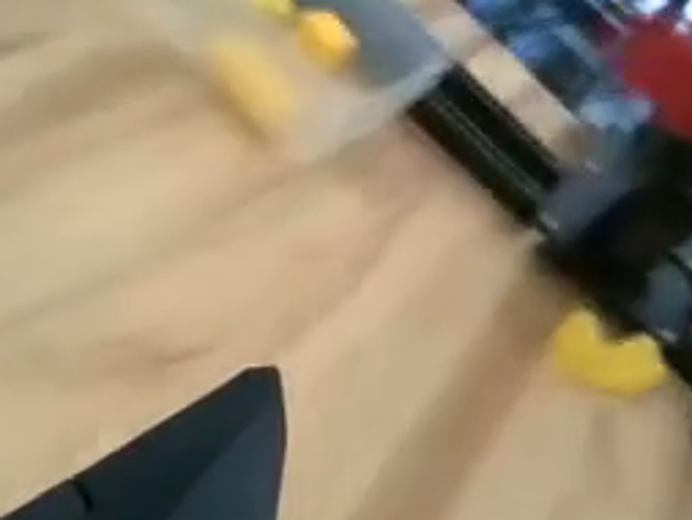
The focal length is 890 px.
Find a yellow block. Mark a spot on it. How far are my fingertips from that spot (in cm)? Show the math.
Where the fingertips would meet: pixel (495, 407), depth ≈ 11.0 cm
Yellow block: pixel (614, 365), depth ≈ 54.2 cm
Ahead = object depth - fingertip depth = 54.2 - 11.0 = 43.2 cm
Right of the fingertips ≈ 11.2 cm
Down from the fingertips ≈ 5.0 cm
Straight-line distance = √(ahead² + right² + down²) = √(43.2² + 11.2² + 5.0²) = 44.9 cm
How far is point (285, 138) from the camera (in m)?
0.50
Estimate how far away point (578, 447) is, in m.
0.50
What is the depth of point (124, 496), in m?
0.07
